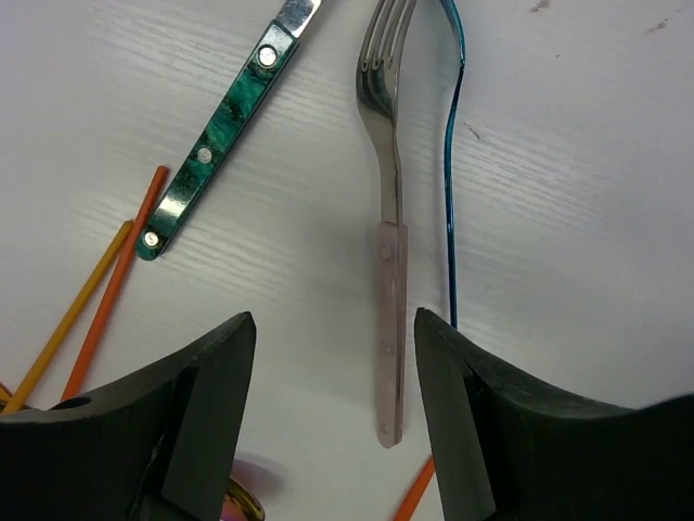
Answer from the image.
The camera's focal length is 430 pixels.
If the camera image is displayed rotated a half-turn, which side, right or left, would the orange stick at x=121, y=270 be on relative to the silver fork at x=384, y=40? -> right
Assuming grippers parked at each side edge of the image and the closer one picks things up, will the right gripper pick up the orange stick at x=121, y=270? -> no
